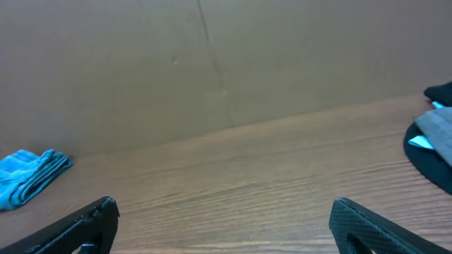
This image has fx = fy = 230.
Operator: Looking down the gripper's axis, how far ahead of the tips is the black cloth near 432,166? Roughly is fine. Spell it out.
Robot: Twenty centimetres
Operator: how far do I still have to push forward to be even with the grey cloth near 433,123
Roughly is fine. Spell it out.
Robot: Twenty-six centimetres
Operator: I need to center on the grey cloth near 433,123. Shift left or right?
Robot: Right
